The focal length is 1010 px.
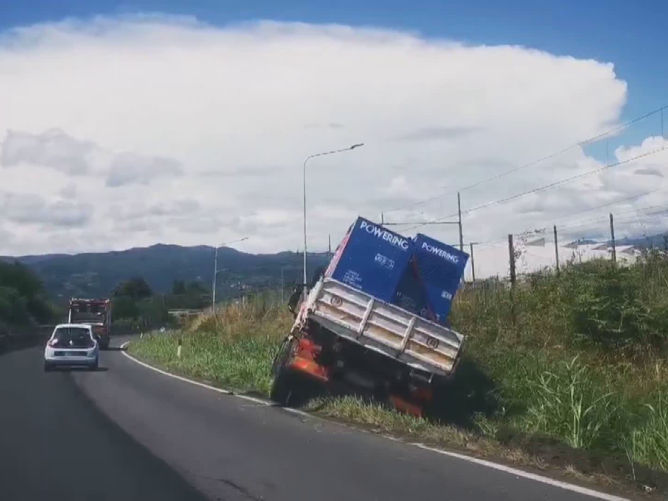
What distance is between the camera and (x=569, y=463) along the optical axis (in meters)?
12.0

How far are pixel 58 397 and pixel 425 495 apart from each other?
14.5m

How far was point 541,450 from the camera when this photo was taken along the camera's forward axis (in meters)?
12.8

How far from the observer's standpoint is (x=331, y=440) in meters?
14.9

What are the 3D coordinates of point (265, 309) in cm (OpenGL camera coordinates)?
(-320, -275, -4687)

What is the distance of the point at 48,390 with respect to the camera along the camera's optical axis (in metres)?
25.1

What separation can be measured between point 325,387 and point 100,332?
45.0 m

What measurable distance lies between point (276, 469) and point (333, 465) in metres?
0.75

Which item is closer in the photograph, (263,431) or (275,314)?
(263,431)

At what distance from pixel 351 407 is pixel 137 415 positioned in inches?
159

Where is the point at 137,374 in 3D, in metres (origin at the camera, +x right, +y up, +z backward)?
(-6.46, -4.07, -33.00)

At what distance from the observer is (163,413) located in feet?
62.9

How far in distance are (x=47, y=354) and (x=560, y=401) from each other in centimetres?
2341

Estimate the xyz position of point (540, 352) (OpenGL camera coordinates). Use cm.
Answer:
(452, -225, -2231)

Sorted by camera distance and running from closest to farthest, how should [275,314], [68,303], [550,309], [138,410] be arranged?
[138,410]
[550,309]
[275,314]
[68,303]

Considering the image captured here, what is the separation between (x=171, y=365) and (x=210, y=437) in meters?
24.0

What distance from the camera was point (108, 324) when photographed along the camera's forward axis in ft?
205

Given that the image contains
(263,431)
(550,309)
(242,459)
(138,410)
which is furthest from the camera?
(550,309)

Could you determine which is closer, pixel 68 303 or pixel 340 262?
pixel 340 262

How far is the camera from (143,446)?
1420cm

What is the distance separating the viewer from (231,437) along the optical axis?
50.3 feet

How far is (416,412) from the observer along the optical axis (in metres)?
17.7
